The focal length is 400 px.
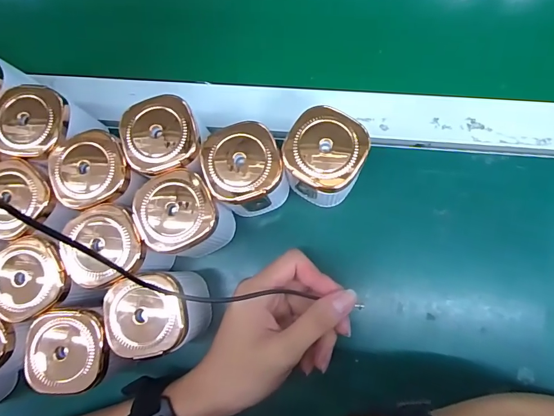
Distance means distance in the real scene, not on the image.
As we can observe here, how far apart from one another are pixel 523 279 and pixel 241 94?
27.4 centimetres

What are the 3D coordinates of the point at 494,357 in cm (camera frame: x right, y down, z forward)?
(16.7, 11.4, 31.1)

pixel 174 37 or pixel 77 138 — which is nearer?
pixel 77 138

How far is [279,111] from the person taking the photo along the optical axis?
0.35 metres

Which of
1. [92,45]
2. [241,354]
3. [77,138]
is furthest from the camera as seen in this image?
[92,45]

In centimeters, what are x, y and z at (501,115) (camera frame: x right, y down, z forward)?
(18.4, -7.5, 33.1)

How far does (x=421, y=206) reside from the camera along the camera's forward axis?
33.4 centimetres

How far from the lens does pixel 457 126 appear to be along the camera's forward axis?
1.091 feet

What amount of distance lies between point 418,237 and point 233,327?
166 millimetres

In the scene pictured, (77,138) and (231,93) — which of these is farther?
(231,93)

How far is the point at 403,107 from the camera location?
1.126ft

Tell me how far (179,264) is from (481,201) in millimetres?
258

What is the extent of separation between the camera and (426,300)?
0.32 meters

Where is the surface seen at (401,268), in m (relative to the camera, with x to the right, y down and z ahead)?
(0.101, 0.049, 0.330)

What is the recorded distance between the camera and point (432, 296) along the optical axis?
0.32 meters

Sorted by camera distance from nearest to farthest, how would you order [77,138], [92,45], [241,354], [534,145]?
[241,354] < [77,138] < [534,145] < [92,45]

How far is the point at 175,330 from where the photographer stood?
266 millimetres

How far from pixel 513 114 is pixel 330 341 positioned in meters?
0.23

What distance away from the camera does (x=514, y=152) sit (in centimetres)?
32.8

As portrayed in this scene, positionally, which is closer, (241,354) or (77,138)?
(241,354)

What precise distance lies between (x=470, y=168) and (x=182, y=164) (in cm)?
23.1

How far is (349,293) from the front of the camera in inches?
11.09

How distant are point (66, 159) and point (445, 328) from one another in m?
0.31
